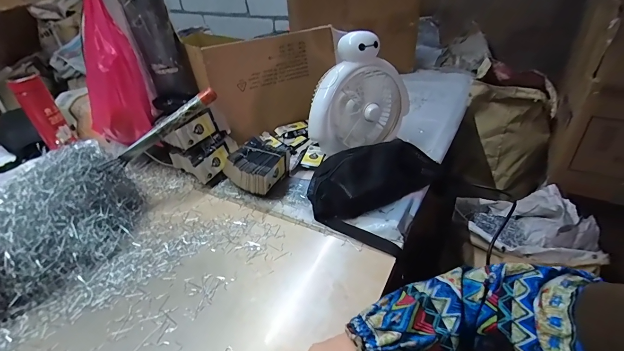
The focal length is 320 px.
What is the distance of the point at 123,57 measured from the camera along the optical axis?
620mm

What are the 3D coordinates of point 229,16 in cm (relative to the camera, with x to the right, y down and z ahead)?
(-56.3, -108.3, 215.1)

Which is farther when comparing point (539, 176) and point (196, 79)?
point (539, 176)

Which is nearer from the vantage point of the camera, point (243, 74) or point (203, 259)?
point (203, 259)

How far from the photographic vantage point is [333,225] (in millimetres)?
575

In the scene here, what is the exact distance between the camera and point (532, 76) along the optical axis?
39.85 inches

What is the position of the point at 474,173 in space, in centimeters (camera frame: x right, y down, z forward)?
(56.1, -0.7, 108.9)

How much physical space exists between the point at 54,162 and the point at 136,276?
23.5 centimetres

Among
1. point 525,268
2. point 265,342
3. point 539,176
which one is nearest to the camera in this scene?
point 525,268

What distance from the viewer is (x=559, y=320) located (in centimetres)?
26.5

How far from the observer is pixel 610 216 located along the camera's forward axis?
0.799 metres

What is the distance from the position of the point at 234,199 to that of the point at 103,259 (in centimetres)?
24.7

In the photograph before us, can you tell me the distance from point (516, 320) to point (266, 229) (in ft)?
1.318

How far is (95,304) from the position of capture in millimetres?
472

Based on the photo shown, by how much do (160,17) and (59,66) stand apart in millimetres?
2074

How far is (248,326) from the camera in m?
0.433

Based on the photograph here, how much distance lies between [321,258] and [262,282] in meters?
0.103

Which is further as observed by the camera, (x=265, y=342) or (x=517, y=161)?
(x=517, y=161)

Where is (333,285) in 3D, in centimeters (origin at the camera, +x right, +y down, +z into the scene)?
(3.4, 16.8, 48.2)

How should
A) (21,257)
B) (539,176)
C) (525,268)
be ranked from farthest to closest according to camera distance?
(539,176)
(21,257)
(525,268)

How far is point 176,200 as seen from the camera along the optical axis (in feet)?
2.203

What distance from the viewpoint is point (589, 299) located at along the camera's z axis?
0.843 feet

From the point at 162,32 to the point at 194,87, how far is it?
0.136 m
